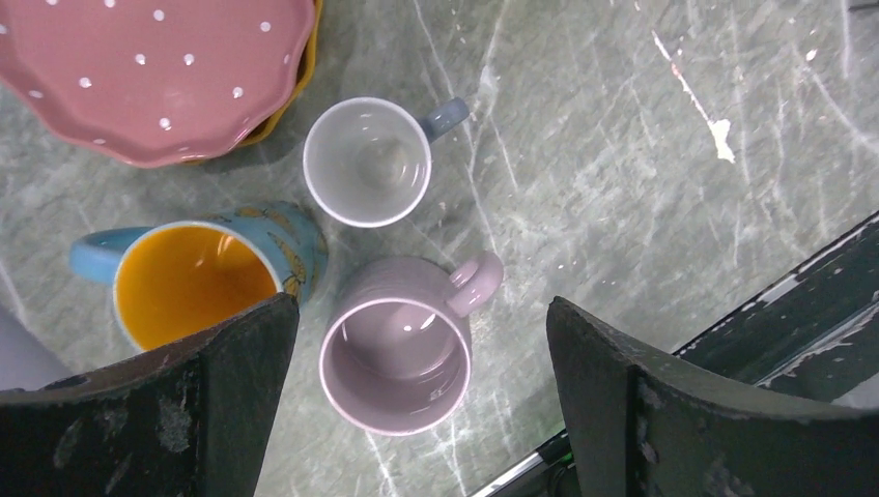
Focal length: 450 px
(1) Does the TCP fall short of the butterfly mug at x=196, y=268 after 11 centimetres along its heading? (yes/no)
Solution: no
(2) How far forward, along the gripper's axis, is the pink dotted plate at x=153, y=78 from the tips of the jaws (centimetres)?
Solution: 18.0
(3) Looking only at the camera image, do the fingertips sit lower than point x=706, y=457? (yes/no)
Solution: no
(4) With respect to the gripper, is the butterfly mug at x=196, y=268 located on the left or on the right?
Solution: left
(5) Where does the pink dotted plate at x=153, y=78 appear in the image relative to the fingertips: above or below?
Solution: above
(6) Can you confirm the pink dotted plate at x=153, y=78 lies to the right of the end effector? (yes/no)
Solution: no
